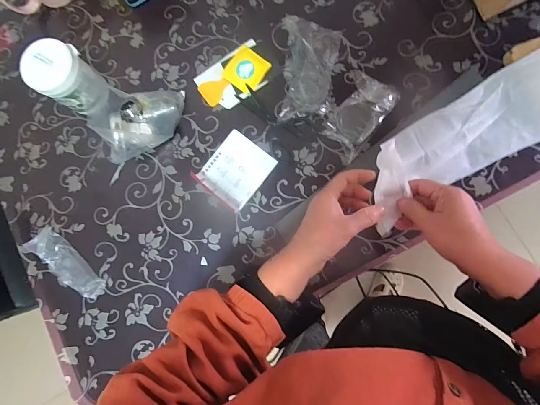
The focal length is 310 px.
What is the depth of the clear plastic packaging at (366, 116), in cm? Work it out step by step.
Edges: (385, 84), (343, 161)
Actual size ≈ 14.3 cm
Size in pixels = sqrt((385 - 343)^2 + (161 - 84)^2) = 88 px
Distance from the camera = focal length * actual size / size in pixels = 310 * 14.3 / 88 = 50.4 cm
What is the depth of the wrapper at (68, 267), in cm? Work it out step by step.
Edges: (35, 236), (100, 295)
Actual size ≈ 15.0 cm
Size in pixels = sqrt((100 - 35)^2 + (295 - 236)^2) = 88 px
Distance from the camera = focal length * actual size / size in pixels = 310 * 15.0 / 88 = 52.8 cm
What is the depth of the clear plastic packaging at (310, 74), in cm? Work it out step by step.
Edges: (291, 15), (287, 120)
Actual size ≈ 17.3 cm
Size in pixels = sqrt((291 - 287)^2 + (120 - 15)^2) = 105 px
Distance from the camera = focal length * actual size / size in pixels = 310 * 17.3 / 105 = 51.1 cm
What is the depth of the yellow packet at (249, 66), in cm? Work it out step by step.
Edges: (258, 54), (234, 86)
Actual size ≈ 6.9 cm
Size in pixels = sqrt((258 - 234)^2 + (86 - 54)^2) = 40 px
Distance from the camera = focal length * actual size / size in pixels = 310 * 6.9 / 40 = 53.5 cm
